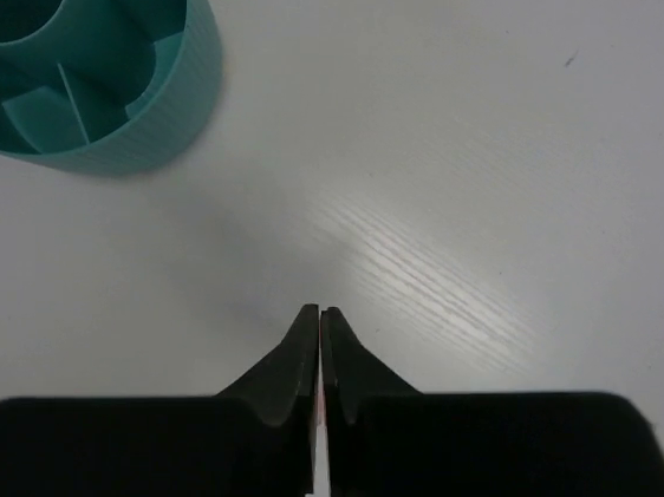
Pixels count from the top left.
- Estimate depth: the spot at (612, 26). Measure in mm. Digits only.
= 307
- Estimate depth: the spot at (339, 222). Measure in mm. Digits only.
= 308
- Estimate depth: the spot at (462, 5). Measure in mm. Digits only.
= 308
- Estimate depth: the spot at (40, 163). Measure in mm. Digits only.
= 232
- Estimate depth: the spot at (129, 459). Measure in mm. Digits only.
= 31
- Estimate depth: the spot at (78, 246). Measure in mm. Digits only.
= 310
